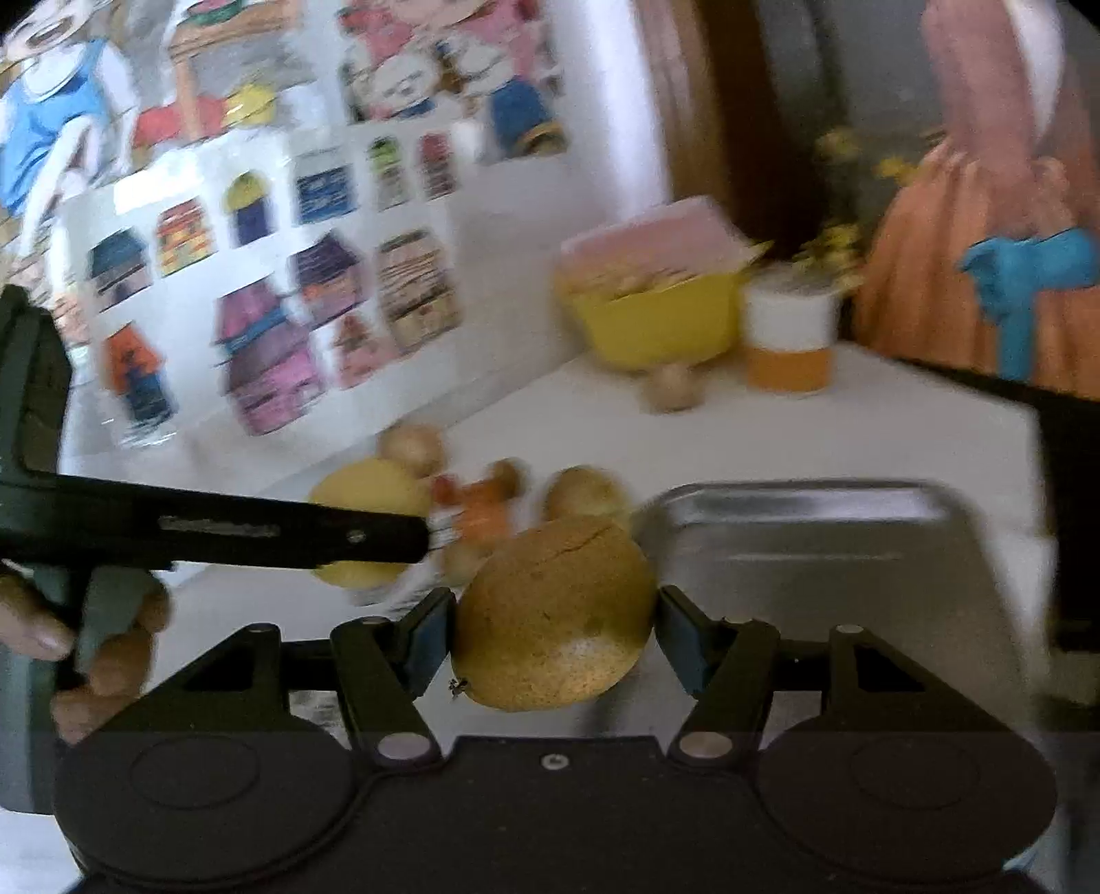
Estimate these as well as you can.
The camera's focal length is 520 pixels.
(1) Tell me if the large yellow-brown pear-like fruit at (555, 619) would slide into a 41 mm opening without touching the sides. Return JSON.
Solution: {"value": false}
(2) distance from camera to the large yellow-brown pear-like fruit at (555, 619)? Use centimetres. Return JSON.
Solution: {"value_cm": 11.7}
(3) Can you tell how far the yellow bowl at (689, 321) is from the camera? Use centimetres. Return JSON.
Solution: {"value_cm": 42.1}
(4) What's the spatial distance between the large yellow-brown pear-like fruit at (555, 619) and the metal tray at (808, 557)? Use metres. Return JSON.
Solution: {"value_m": 0.193}
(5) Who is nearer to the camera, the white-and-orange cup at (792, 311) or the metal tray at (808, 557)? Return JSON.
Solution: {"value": "metal tray"}
